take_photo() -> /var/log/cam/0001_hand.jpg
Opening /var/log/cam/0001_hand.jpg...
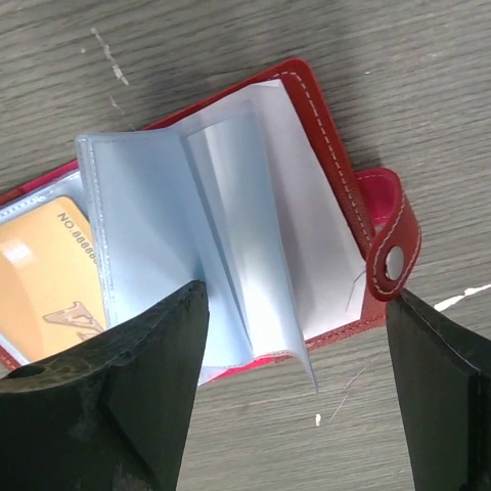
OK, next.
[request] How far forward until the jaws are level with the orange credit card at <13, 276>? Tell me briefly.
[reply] About 0.005 meters.
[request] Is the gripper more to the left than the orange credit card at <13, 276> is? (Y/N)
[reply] N
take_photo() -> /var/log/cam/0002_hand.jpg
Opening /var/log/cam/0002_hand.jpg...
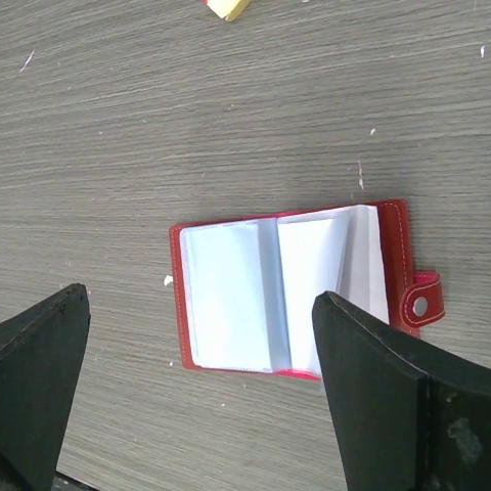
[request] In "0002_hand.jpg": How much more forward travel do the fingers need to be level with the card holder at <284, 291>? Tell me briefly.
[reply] Around 0.069 meters forward.
